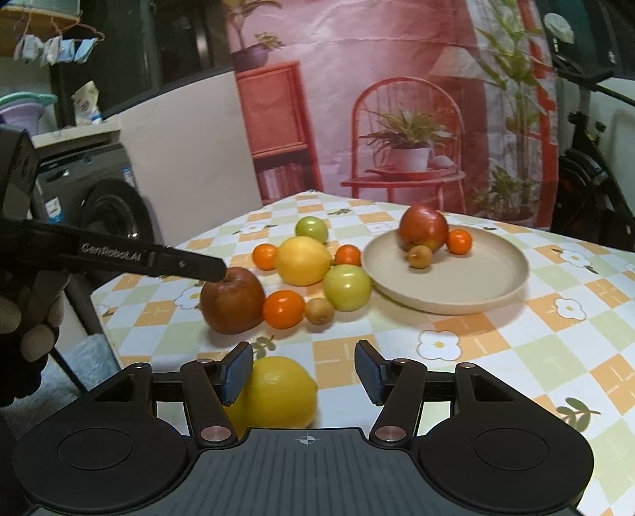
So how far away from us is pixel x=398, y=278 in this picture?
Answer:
Approximately 32.0 cm.
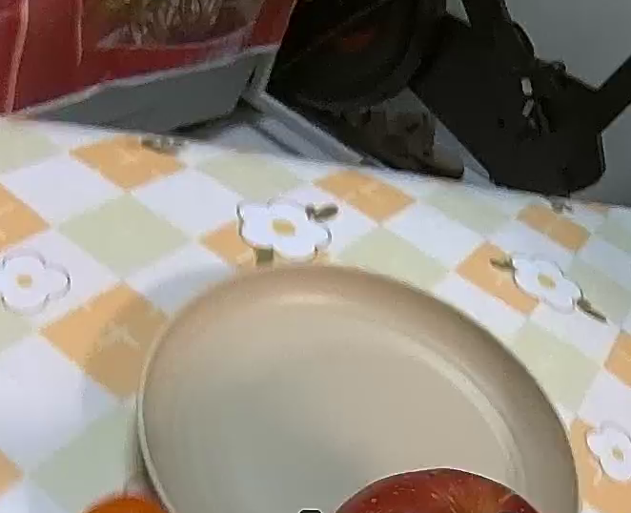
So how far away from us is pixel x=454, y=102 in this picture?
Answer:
Approximately 134.8 cm.
